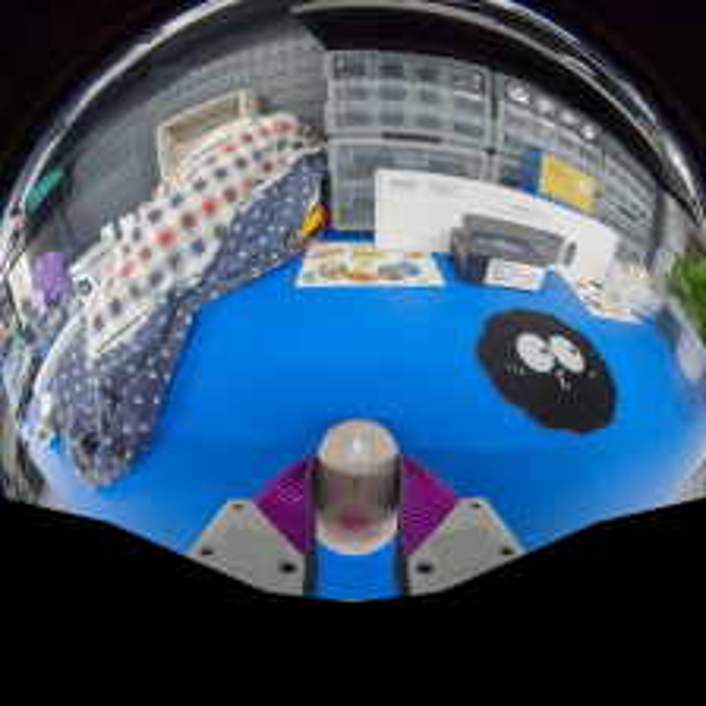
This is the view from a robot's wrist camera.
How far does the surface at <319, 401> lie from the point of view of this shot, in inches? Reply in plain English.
Maybe 9.7 inches.
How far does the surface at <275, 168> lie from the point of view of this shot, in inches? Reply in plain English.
Maybe 15.2 inches.
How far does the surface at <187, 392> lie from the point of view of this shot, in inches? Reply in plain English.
Maybe 9.9 inches.
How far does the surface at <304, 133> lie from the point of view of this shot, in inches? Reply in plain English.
Maybe 15.7 inches.
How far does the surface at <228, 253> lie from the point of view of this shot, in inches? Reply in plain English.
Maybe 13.6 inches.
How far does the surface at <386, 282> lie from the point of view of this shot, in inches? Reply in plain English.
Maybe 14.9 inches.
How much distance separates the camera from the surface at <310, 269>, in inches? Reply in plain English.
Close to 16.2 inches.
